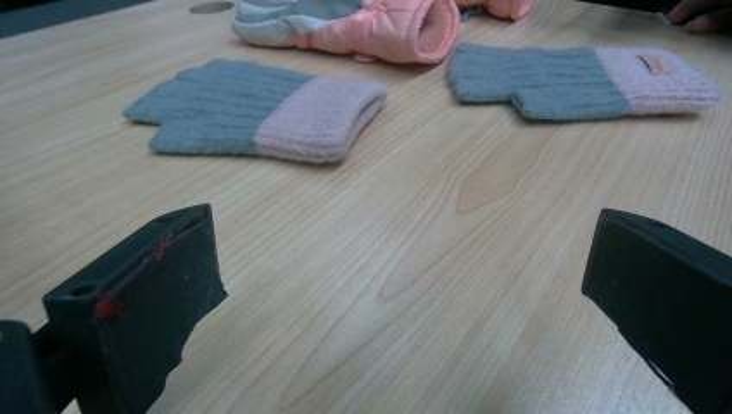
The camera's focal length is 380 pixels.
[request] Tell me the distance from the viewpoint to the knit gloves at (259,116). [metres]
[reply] It's roughly 0.222 m from the lens.
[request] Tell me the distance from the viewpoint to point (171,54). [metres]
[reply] It's roughly 0.328 m from the lens.
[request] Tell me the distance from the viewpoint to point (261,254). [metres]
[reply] It's roughly 0.160 m from the lens.
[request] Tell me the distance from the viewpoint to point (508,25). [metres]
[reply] It's roughly 0.360 m from the lens.
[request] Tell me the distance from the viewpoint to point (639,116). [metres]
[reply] It's roughly 0.234 m from the lens.
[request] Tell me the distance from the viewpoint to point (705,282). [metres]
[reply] It's roughly 0.061 m from the lens.
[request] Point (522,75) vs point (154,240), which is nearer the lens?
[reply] The closer one is point (154,240).
